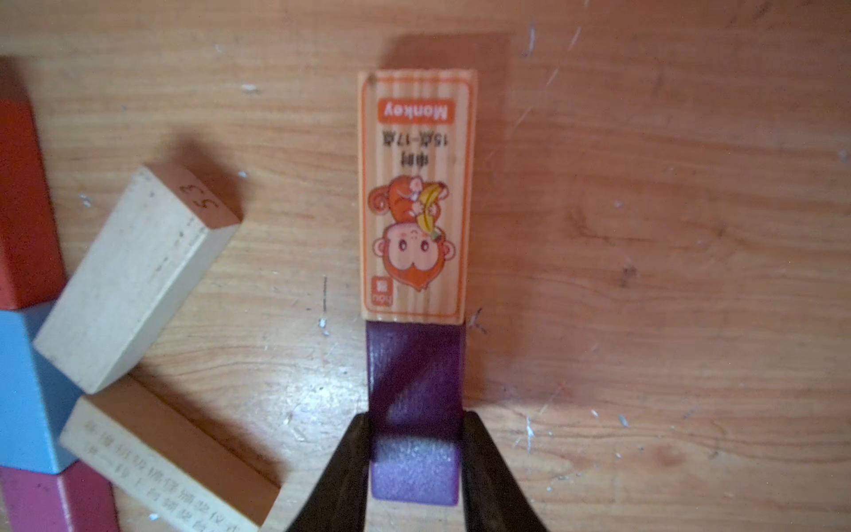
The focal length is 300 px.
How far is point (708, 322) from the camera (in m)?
0.091
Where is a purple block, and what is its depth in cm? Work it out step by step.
Location: (415, 353)
Edge pixels: (409, 501), (416, 323)
Span in pixels = √((416 - 409)² + (501 - 323)²) = 178 px
Physical span ≈ 5.4 cm
Distance = focal length · physical span / span in pixels = 300 · 5.4 / 178 = 9.1 cm
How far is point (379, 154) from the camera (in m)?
0.072
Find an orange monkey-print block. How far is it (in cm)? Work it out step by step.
Location: (418, 106)
Edge pixels: (360, 197), (470, 197)
Span in pixels = 470 - 360 = 110 px
Physical span ≈ 2.7 cm
Distance = focal length · physical span / span in pixels = 300 · 2.7 / 110 = 7.4 cm
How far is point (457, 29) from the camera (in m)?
0.080
